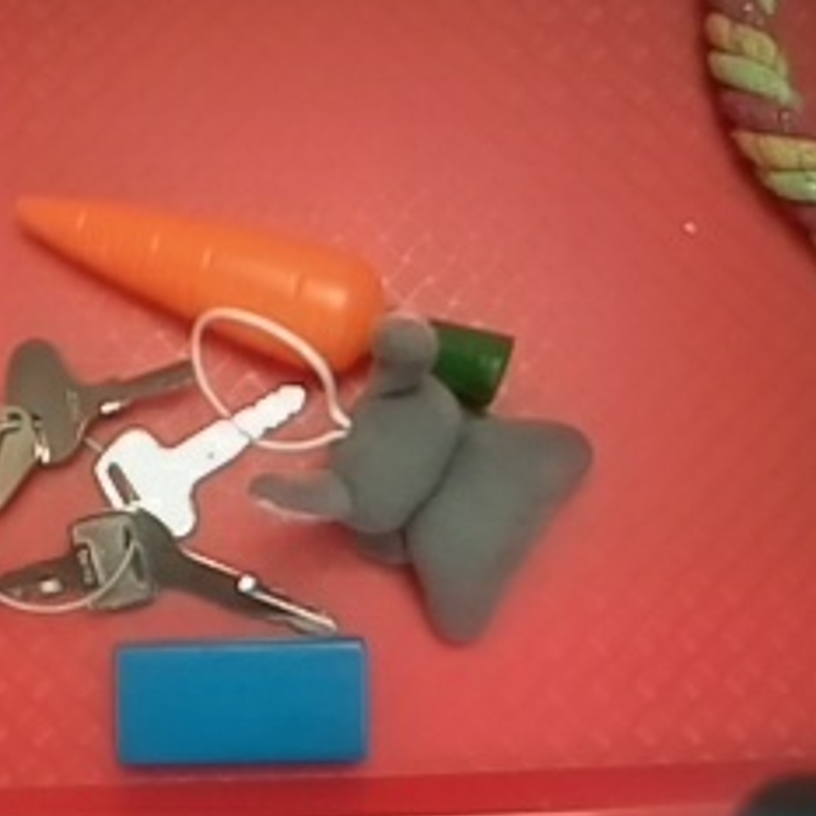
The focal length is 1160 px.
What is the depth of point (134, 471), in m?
0.309
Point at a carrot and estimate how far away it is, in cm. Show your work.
Position in the image: (222, 274)
Opposite edges: (26, 230), (377, 327)
Size in the image = sqrt((377 - 26)**2 + (327 - 230)**2) = 364 px
True size ~ 9.9 cm
Distance = focal length * true size / size in the image = 1160 * 9.9 / 364 = 31.5 cm
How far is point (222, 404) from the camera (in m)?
0.312
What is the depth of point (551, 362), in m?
0.319
